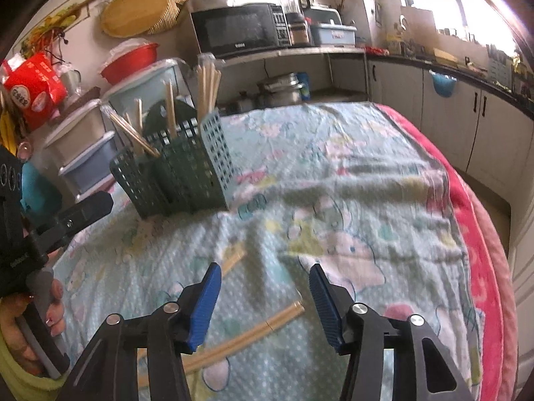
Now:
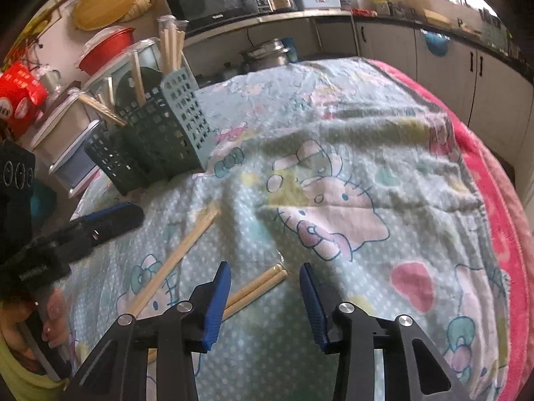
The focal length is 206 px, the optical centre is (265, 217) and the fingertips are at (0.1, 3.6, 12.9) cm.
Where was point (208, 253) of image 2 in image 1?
[235, 288]
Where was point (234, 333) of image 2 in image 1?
[260, 355]
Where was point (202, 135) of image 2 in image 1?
[228, 176]
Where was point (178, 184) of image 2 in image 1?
[203, 220]
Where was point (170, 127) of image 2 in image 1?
[201, 166]
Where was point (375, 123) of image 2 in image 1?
[382, 182]
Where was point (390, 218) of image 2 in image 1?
[387, 268]
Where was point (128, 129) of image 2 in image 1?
[160, 161]
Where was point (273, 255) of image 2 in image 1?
[293, 294]
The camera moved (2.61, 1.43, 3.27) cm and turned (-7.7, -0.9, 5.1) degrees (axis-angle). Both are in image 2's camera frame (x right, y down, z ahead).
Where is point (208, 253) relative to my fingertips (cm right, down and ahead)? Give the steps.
Match in image 1: (235, 288)
Lens distortion: small
Corrected for the turn = (235, 288) rotated by (7.7, 0.9, -5.1) degrees = (244, 260)
Parallax in x = 244 - 208 = 36 px
Pixels from centre = 244 - 265 = -21 px
Depth = (focal length * move right - pixels from centre * move ahead) / parallax = (206 * 2.61 - (-21) * 3.27) / 36 = (537.66 - (-68.67)) / 36 = 606.33 / 36 = 16.8 cm
Right of the camera ~ -4.9 cm
Down from the camera ~ 3.0 cm
From the fingertips = (right, down, depth) - fingertips = (-4.9, 3.0, 16.8) - (0.1, 3.6, 12.9) = (-5.0, -0.6, 3.9) cm
Between the fingers? no
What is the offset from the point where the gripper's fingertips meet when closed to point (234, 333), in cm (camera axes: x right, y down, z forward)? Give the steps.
Match in image 1: (260, 355)
Lens distortion: too large to triangulate
Depth ~ 11.3 cm
Right of the camera ~ -1.9 cm
Down from the camera ~ 7.3 cm
From the fingertips = (right, down, depth) - fingertips = (-1.9, 7.3, 11.3) - (0.1, 3.6, 12.9) = (-2.0, 3.7, -1.6) cm
Between the fingers? no
